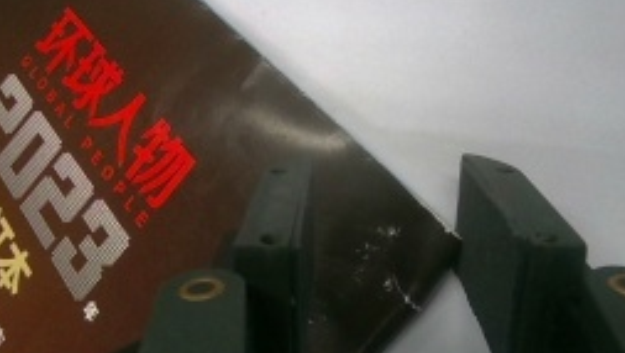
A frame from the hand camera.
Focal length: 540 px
camera range to the spot at pixel (601, 77) = 10 cm
range to the spot at pixel (507, 349) = 7 cm
less depth (the spot at pixel (342, 277) vs the spot at pixel (65, 297)) = the spot at pixel (342, 277)
depth to the spot at pixel (263, 127) = 13 cm
closer: the spot at pixel (102, 208) or the spot at pixel (445, 225) = the spot at pixel (445, 225)
